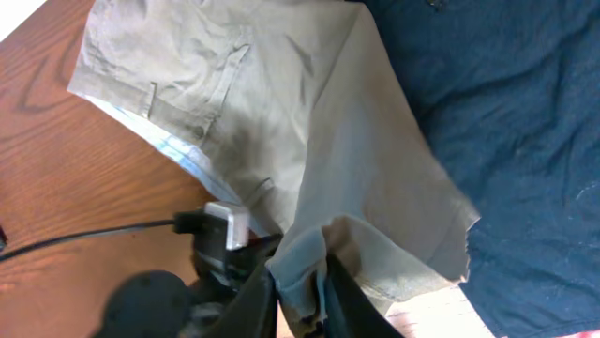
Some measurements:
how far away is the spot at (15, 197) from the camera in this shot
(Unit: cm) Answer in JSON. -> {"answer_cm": 51.1}
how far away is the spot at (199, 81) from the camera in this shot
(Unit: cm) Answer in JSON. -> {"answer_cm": 39.5}
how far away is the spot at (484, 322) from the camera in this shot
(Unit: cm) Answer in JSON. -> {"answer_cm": 34.9}
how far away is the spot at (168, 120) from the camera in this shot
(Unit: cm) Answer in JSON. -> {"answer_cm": 41.3}
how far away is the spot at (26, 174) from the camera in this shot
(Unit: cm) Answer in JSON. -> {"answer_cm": 49.8}
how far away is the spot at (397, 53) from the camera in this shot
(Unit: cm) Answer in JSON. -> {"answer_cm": 32.1}
